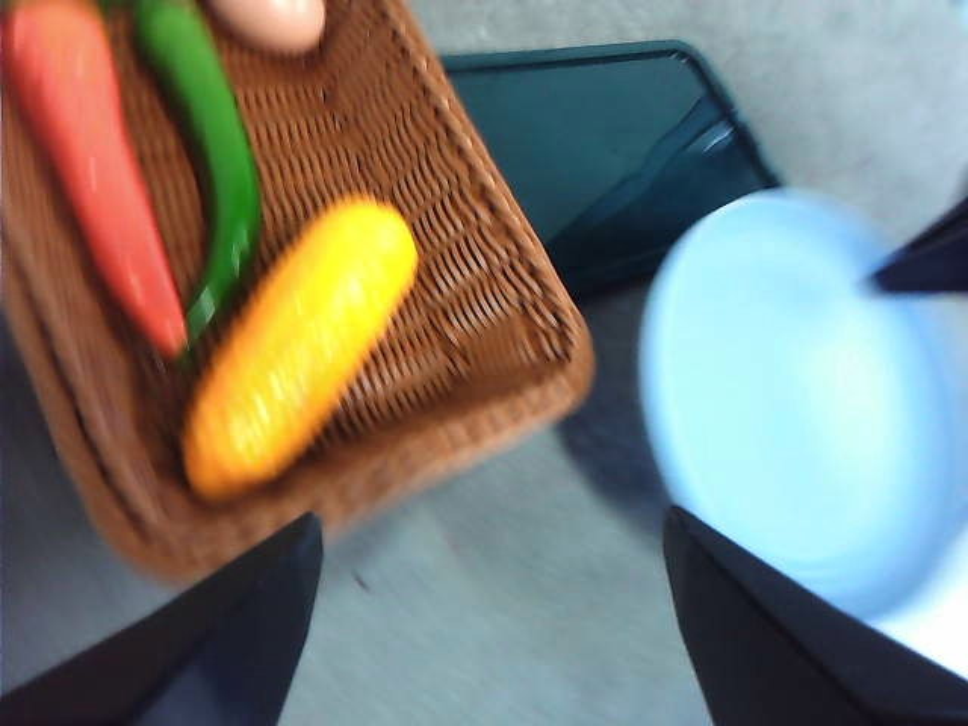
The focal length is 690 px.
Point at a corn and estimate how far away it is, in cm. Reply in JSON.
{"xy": [318, 313], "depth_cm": 26.0}
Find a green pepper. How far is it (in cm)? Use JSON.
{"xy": [173, 37], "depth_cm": 29.5}
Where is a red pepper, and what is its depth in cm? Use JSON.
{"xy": [58, 64], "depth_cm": 25.8}
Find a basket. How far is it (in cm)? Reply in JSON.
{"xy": [481, 362], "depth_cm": 32.4}
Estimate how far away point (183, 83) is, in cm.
29.2
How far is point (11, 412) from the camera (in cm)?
25.8
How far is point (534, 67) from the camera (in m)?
0.454
